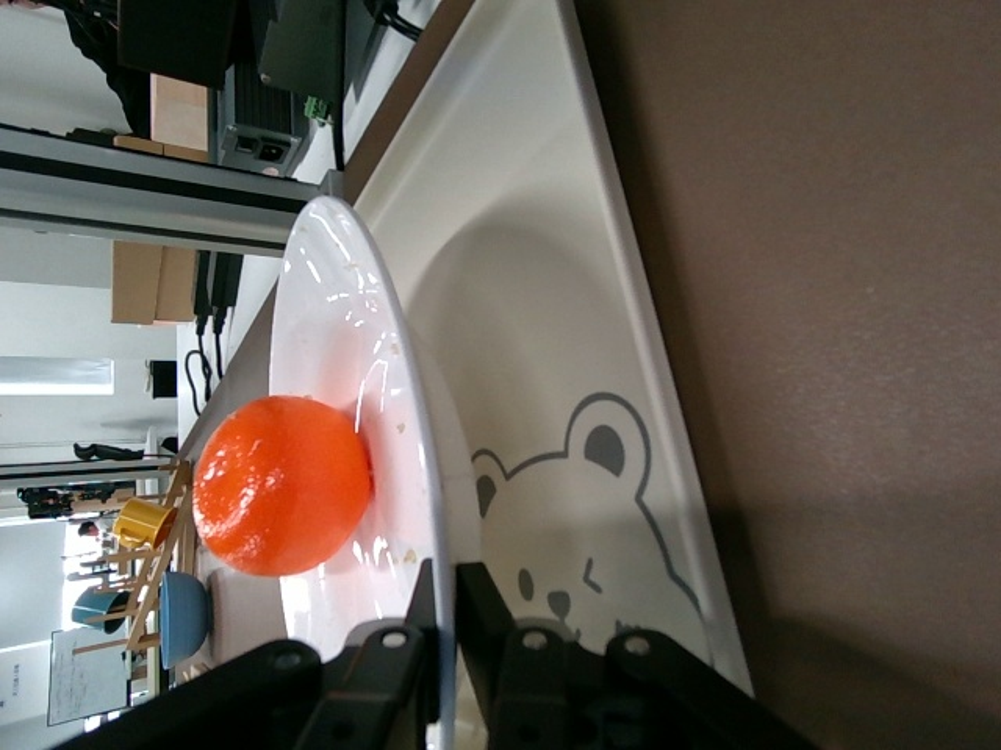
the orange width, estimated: 2.8 in
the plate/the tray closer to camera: the tray
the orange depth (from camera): 9.1 in
